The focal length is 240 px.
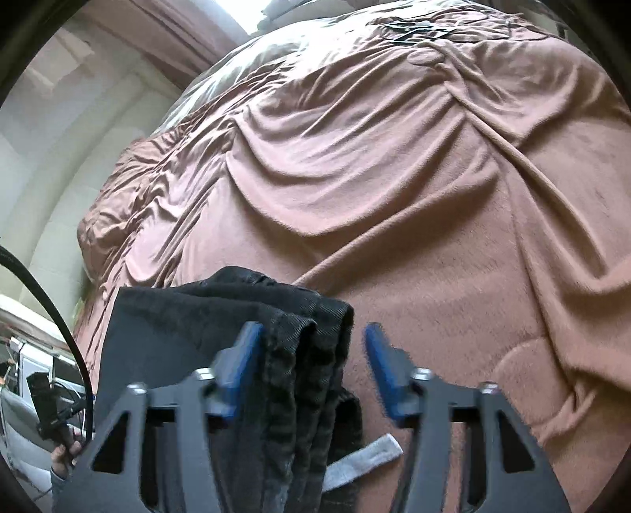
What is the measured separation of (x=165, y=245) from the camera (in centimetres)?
34.6

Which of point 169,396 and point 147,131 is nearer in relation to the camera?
point 169,396

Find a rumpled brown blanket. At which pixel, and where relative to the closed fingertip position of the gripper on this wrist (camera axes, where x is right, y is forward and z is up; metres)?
(394, 197), offset (0.056, 0.032, 0.083)

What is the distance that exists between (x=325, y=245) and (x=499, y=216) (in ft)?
0.39

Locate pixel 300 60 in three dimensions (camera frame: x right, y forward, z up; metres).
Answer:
(-0.028, 0.462, 0.513)

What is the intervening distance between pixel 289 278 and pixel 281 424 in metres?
0.11

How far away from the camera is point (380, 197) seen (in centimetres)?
16.7

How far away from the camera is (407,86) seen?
0.19 m

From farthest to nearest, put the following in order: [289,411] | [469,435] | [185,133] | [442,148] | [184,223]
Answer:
[185,133] > [184,223] > [442,148] > [289,411] > [469,435]

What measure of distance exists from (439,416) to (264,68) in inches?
32.34

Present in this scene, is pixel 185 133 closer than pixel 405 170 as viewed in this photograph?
No

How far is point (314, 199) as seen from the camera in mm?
206

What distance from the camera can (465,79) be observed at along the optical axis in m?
0.16

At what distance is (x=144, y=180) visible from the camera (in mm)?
665

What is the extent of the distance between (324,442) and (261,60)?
2.922 ft

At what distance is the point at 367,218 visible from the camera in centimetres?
16.5

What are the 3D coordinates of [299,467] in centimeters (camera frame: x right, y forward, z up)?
(-0.6, 8.8, -9.7)

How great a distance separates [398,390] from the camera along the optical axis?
0.07 m

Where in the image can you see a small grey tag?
(363, 459)
